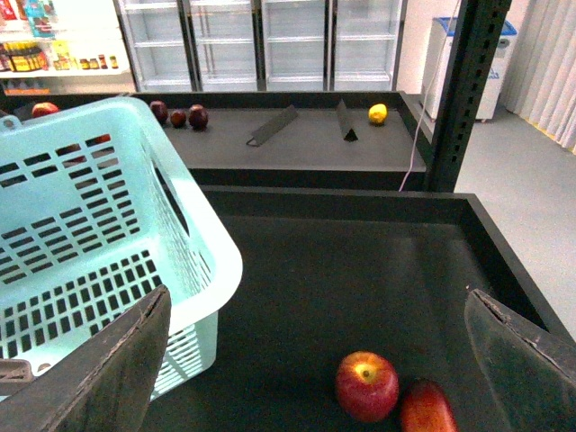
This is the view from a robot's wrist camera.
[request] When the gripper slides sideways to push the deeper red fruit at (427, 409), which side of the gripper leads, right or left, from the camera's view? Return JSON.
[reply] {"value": "right"}
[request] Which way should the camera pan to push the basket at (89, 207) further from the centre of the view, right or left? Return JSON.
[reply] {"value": "right"}
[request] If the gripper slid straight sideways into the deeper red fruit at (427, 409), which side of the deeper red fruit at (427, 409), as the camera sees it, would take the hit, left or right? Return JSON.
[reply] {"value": "left"}
